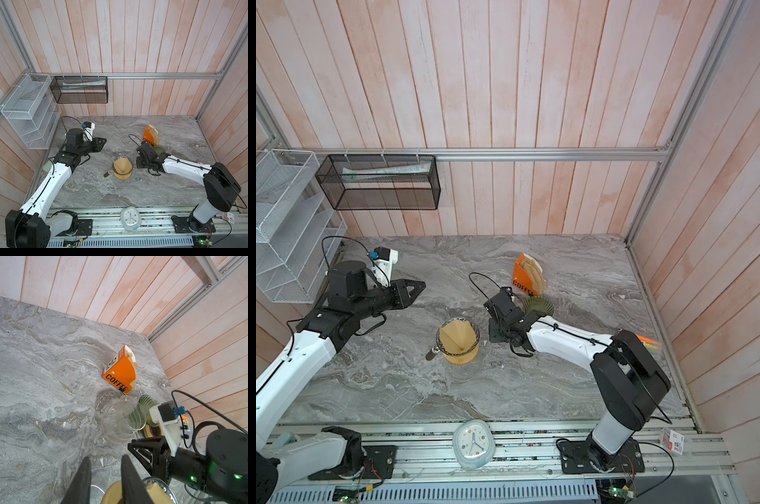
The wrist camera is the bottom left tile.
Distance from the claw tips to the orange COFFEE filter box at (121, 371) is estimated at three hundred sixty-eight millimetres.
